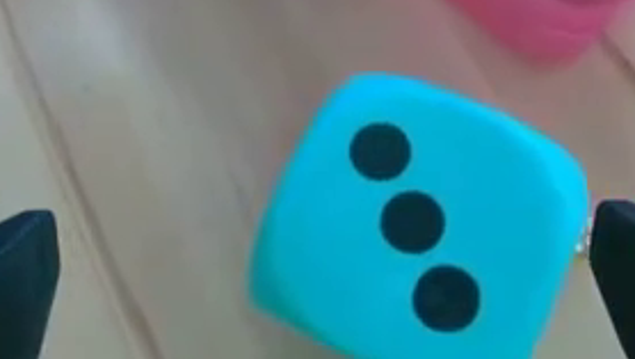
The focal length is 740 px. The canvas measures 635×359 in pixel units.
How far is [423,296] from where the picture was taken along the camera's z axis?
0.657 feet

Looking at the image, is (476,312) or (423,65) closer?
(476,312)

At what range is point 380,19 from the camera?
307 mm

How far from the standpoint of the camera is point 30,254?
0.095 metres

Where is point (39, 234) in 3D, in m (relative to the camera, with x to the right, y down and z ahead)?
(-0.037, 0.007, 0.097)

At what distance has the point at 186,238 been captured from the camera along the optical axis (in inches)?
11.59

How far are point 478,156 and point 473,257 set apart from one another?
0.028m

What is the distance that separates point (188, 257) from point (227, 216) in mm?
22

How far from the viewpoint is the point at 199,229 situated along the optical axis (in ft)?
0.966

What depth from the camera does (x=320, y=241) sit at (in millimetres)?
206

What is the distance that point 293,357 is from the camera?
27.9cm

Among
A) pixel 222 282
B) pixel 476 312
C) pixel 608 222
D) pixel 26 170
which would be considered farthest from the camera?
pixel 26 170

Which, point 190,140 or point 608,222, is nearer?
point 608,222

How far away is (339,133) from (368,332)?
0.055 metres

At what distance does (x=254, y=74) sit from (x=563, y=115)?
0.402 feet

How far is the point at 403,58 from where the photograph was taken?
0.989 ft

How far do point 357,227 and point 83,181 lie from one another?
147 millimetres

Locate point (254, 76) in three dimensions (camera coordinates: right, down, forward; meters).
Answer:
(-0.027, -0.043, 0.308)

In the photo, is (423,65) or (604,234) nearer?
(604,234)

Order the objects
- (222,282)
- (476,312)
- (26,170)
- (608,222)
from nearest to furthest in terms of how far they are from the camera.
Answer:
(608,222) → (476,312) → (222,282) → (26,170)

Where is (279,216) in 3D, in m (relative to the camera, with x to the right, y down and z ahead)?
(-0.011, 0.010, 0.209)

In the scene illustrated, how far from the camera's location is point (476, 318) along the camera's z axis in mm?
198
